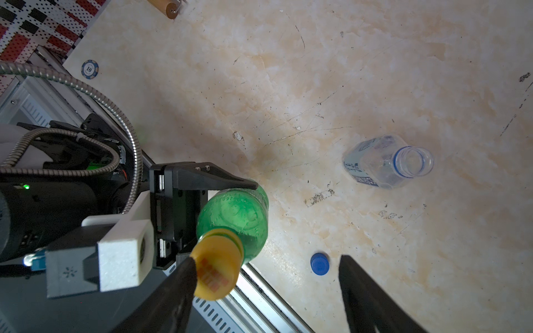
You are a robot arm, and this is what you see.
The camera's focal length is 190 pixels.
the blue cap vs the green bottle gripper proximity: the green bottle
